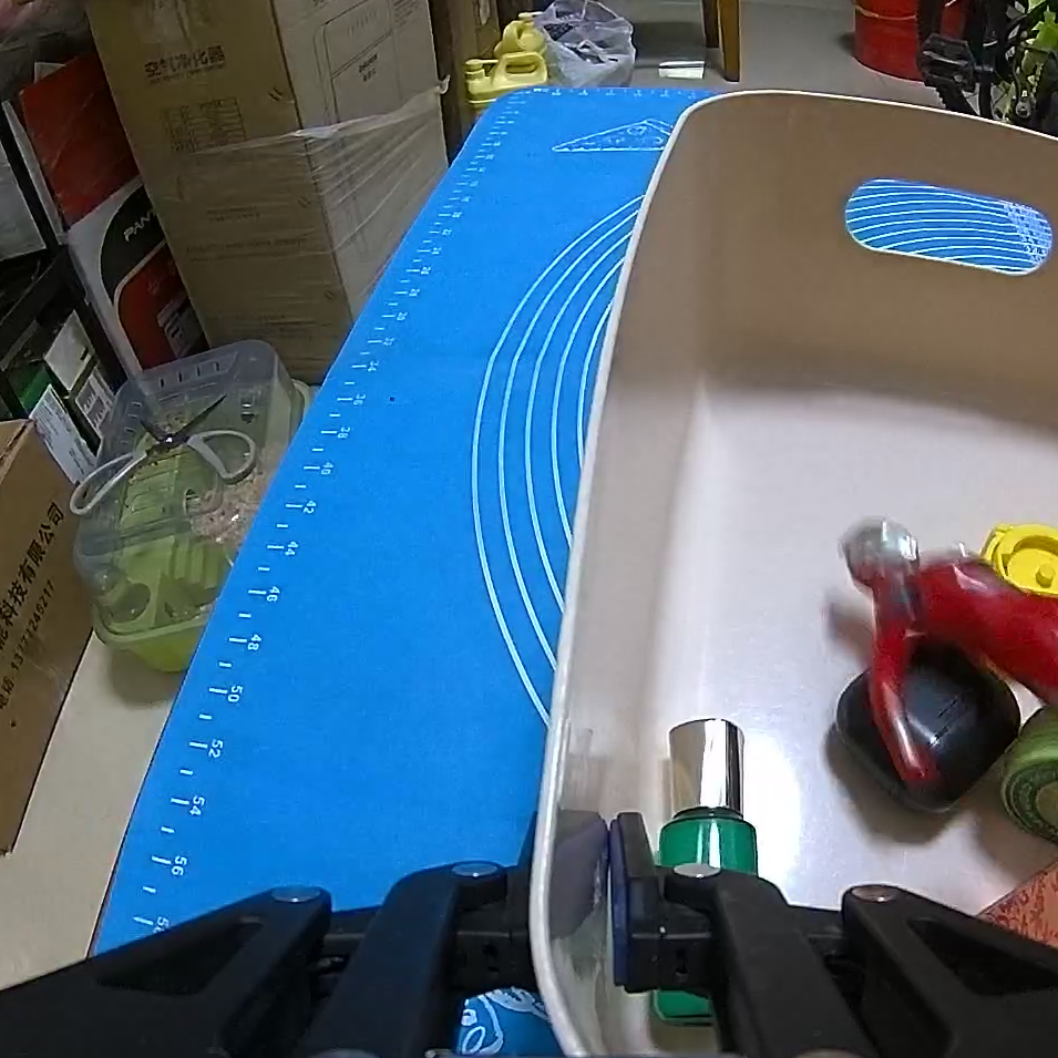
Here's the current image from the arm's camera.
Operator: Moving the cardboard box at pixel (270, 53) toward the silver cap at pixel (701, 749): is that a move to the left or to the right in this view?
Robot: right
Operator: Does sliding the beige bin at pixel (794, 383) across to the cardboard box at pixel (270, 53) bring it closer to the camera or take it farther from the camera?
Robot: farther
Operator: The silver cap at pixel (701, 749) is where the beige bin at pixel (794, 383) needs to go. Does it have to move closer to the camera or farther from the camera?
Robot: closer
